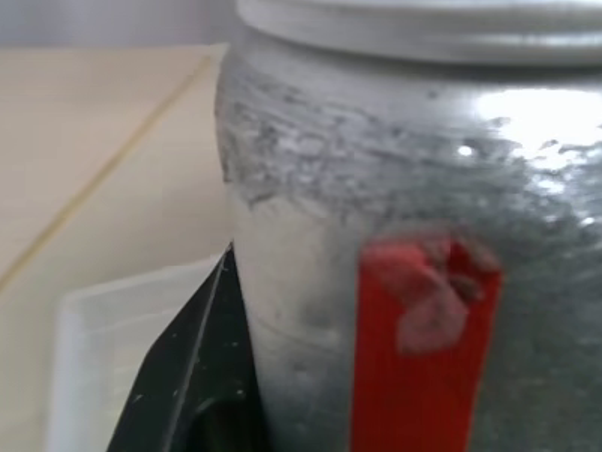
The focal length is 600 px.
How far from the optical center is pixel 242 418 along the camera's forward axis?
61 mm

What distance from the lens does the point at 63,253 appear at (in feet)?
1.14

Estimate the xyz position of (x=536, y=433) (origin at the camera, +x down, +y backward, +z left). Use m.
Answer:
(0.019, -0.055, -0.022)

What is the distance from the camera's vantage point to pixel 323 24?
0.05m

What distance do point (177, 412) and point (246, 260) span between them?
16mm

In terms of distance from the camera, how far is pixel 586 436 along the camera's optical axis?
0.182 ft

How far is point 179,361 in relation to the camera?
2.55 inches

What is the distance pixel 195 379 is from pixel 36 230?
0.34m

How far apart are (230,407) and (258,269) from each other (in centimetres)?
1.4

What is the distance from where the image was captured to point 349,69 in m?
0.05

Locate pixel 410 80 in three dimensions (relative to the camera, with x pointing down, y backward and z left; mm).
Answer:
(-13, -52, -10)

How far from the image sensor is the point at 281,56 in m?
0.06

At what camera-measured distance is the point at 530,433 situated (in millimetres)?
55

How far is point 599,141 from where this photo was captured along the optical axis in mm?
51

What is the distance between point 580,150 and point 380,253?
20mm

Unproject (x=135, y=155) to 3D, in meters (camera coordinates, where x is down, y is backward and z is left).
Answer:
(-0.051, -0.434, 0.117)
